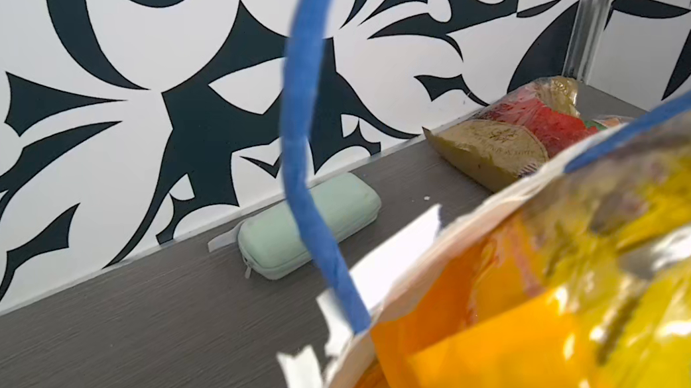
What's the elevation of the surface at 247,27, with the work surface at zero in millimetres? 211 mm.
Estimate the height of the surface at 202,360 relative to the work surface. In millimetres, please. 0 mm.
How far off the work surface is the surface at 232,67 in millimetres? 172 mm.
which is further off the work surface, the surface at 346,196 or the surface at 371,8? The surface at 371,8.
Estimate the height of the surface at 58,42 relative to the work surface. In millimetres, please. 250 mm.
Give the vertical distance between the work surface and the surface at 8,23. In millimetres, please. 277 mm.
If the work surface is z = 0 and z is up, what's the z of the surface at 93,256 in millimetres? 0 mm.
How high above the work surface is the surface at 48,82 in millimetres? 216 mm.
